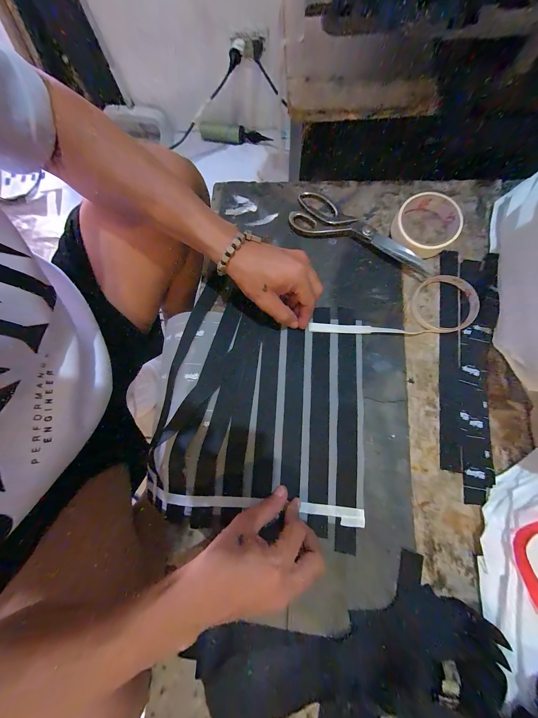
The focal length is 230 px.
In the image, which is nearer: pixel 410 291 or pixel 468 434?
pixel 468 434

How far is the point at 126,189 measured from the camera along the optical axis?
246mm

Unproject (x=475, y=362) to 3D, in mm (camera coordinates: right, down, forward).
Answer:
(286, 5, 316)

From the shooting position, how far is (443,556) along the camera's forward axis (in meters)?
0.277

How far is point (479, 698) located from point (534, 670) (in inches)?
2.48

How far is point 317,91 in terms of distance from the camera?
37.6cm

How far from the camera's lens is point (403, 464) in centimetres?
29.9

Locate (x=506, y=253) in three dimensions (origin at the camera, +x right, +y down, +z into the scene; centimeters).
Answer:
(33.8, -15.0, 32.5)

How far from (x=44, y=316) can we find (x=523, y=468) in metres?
0.570

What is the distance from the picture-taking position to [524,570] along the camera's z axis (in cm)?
25.2

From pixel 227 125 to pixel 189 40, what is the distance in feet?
0.765

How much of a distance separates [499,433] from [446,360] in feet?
0.369

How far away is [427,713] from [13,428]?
507 millimetres

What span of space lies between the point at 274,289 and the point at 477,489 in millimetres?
356

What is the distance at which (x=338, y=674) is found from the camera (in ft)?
0.831

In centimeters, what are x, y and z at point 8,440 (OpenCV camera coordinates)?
(-23.3, 7.3, 20.5)

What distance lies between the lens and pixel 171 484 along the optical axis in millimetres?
296

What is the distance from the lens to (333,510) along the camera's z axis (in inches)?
11.38

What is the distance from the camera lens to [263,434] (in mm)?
314

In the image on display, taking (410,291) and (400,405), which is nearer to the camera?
(400,405)
